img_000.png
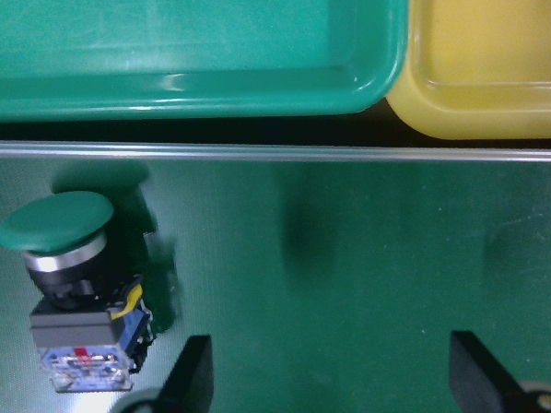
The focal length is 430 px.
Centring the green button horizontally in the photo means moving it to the right.
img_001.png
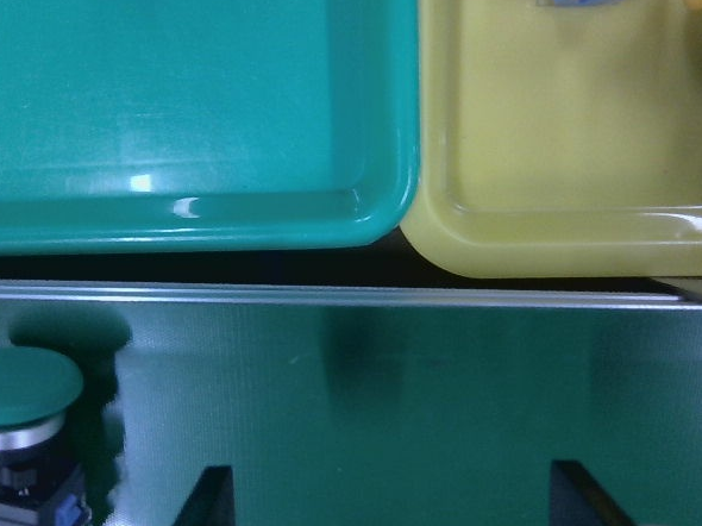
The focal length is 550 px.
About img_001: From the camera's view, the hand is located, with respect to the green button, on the right.
